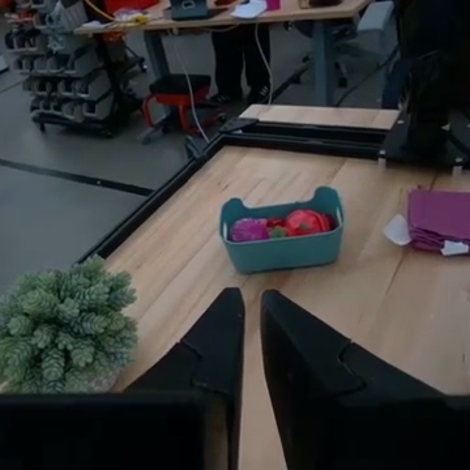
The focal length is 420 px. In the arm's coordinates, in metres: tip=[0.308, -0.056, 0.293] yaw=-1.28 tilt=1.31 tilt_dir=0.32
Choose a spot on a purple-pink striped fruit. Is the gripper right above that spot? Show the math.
Purple-pink striped fruit: at (248, 231)
Spot straight below the gripper: below the picture
Offset right in the picture ≈ 0.006 m
Offset up in the picture ≈ 0.371 m
Picture right, in the arm's axes = (cos(yaw), sin(yaw)) = (cos(-1.28), sin(-1.28)) = (0.287, -0.958)
Picture up, in the arm's axes = (-sin(yaw), cos(yaw)) = (0.958, 0.287)
Move = offset right × picture right + offset up × picture up = 0.006 × (0.287, -0.958) + 0.371 × (0.958, 0.287) = (0.357, 0.101) m
Target = tip + move = (0.308, -0.056) + (0.357, 0.101) = (0.665, 0.045) m
Length of the move = √(0.357² + 0.101²) = 0.371 m
Lined up (within 0.02 m)? 0.371 ≥ 0.02, so no
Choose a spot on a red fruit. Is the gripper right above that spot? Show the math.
Red fruit: at (307, 222)
Spot straight below the gripper: below the picture
Offset right in the picture ≈ 0.080 m
Offset up in the picture ≈ 0.366 m
Picture right, in the arm's axes = (cos(yaw), sin(yaw)) = (cos(-1.28), sin(-1.28)) = (0.287, -0.958)
Picture up, in the arm's axes = (-sin(yaw), cos(yaw)) = (0.958, 0.287)
Move = offset right × picture right + offset up × picture up = 0.080 × (0.287, -0.958) + 0.366 × (0.958, 0.287) = (0.374, 0.028) m
Target = tip + move = (0.308, -0.056) + (0.374, 0.028) = (0.682, -0.028) m
Length of the move = √(0.374² + 0.028²) = 0.375 m
Lined up (within 0.02 m)? 0.375 ≥ 0.02, so no
